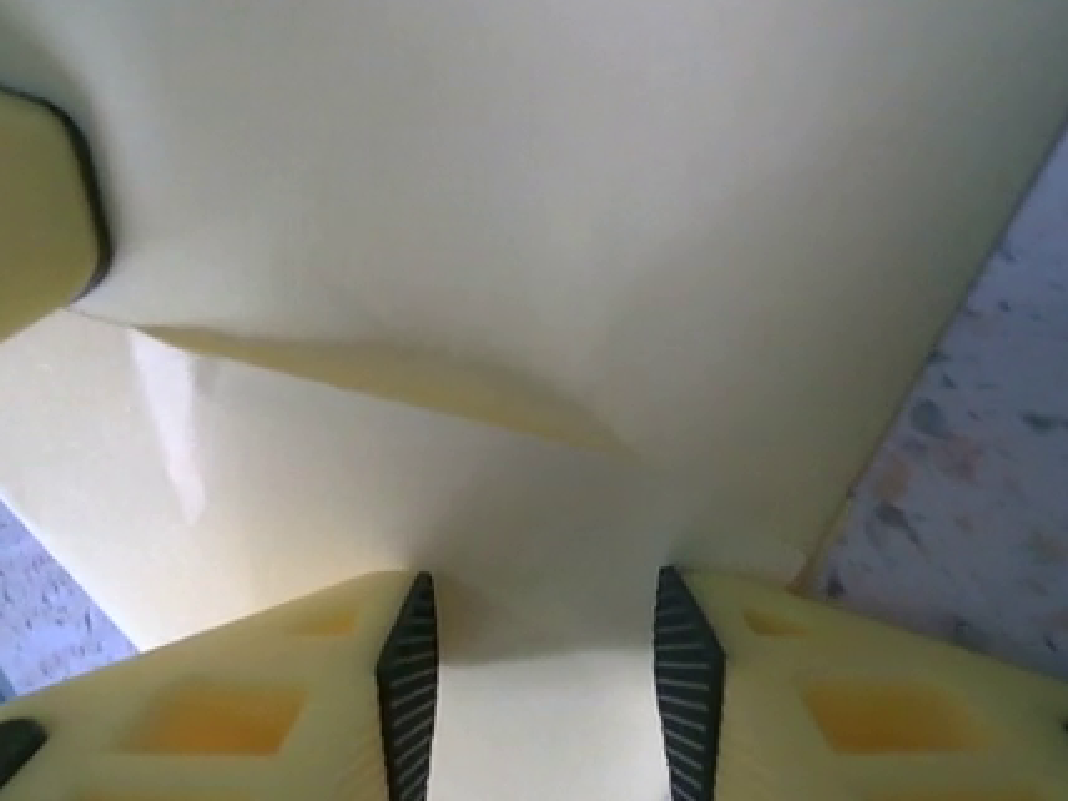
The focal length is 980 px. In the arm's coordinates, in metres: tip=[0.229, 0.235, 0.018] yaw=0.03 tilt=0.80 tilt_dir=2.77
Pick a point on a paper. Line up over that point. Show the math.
Paper: pixel (555, 23)
Going straight down, the gripper lands at: (589, 595)
Gap right in the image ≈ 0.003 m
Gap up in the image ≈ 0.055 m
Image right, in the arm's axes = (cos(yaw), sin(yaw)) = (cos(0.03), sin(0.03)) = (1.000, 0.030)
Image up, in the arm's axes = (-sin(yaw), cos(yaw)) = (-0.030, 1.000)
Move = gap right * image right + gap up * image up = 0.003 * (1.000, 0.030) + 0.055 * (-0.030, 1.000) = (0.001, 0.055) m
Target = tip + move = (0.229, 0.235) + (0.001, 0.055) = (0.230, 0.290) m
Length of the move = sqrt(0.001^2 + 0.055^2) = 0.055 m
Lined up before the move (within 0.02 m)? 0.055 >= 0.02, so no
